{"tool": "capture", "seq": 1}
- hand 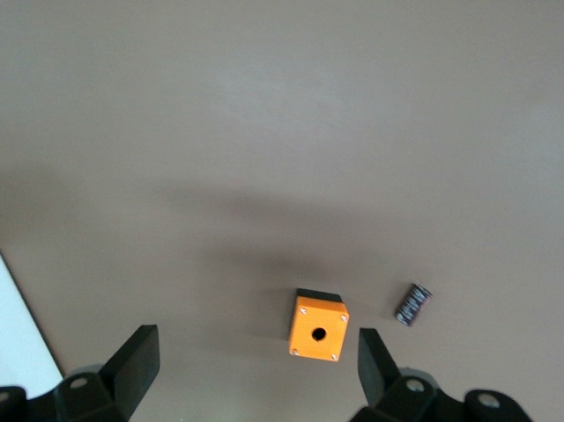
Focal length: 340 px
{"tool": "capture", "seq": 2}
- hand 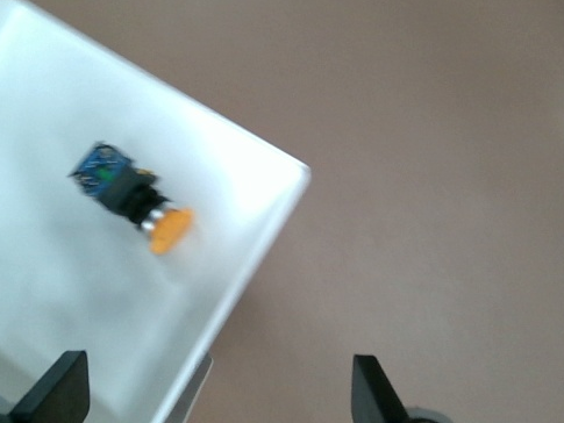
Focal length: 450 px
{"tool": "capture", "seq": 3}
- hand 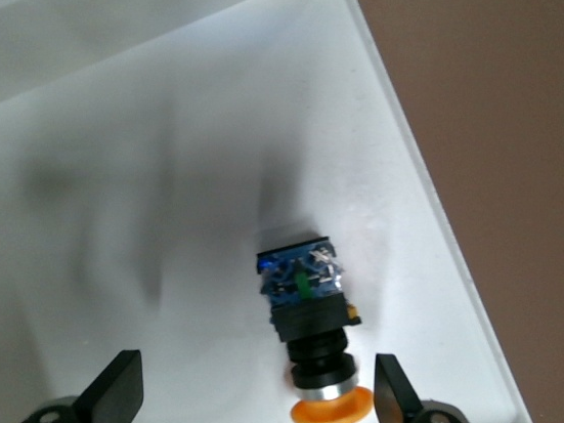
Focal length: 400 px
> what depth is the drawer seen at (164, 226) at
199 millimetres.
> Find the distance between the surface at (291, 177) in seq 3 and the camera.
197 millimetres.
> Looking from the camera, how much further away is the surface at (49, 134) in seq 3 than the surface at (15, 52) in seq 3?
33 millimetres.
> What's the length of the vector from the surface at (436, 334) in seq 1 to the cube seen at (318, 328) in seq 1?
212 millimetres.
